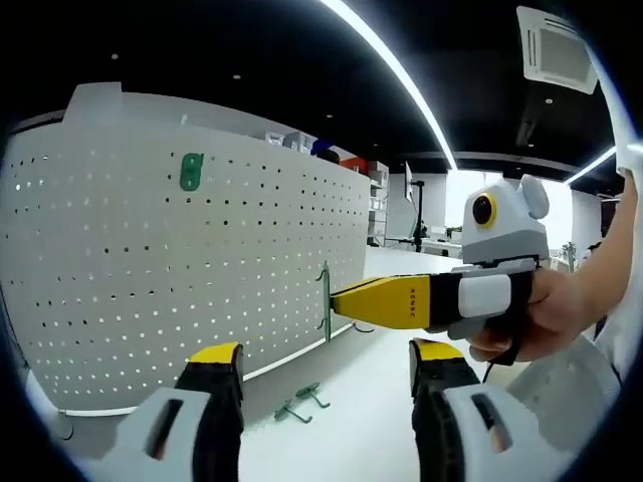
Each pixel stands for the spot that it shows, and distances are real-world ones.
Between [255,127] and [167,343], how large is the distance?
127.40 inches

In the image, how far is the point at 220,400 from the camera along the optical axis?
0.058 meters

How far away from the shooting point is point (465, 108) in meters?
2.312

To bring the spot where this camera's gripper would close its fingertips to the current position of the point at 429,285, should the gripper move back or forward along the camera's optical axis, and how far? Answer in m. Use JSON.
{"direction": "back", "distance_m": 0.032}

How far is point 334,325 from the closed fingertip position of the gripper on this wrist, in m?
0.362

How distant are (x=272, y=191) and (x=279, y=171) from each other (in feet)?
0.109

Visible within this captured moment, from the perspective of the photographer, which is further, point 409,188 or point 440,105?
point 440,105

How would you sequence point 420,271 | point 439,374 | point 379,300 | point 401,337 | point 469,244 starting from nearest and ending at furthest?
point 439,374
point 379,300
point 469,244
point 401,337
point 420,271

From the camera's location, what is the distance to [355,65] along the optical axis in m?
1.853

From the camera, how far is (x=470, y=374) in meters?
0.060

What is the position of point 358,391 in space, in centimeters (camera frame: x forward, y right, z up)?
(28.5, 5.6, -23.8)

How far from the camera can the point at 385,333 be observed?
0.477m

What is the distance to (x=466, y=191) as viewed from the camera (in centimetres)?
434.0

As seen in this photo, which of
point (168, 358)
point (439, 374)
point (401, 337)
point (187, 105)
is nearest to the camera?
point (439, 374)

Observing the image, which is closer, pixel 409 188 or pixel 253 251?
pixel 253 251

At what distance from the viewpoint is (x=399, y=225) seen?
16.513 ft

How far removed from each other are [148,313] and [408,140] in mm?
4692

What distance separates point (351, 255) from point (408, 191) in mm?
1820

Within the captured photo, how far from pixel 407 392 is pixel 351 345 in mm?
174

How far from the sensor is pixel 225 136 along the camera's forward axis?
0.221m

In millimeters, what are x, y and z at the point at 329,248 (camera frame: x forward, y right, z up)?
(407, 10, -6)

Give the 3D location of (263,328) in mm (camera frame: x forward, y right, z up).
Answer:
(311, -96, -133)

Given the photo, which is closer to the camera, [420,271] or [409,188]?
[420,271]

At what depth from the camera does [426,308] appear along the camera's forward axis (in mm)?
91

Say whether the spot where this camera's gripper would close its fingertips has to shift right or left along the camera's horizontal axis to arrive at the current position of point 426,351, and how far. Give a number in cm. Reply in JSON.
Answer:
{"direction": "right", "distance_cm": 5.3}

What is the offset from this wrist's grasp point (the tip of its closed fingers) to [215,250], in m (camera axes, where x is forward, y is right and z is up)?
(0.116, -0.132, 0.044)

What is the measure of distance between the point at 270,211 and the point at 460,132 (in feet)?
14.631
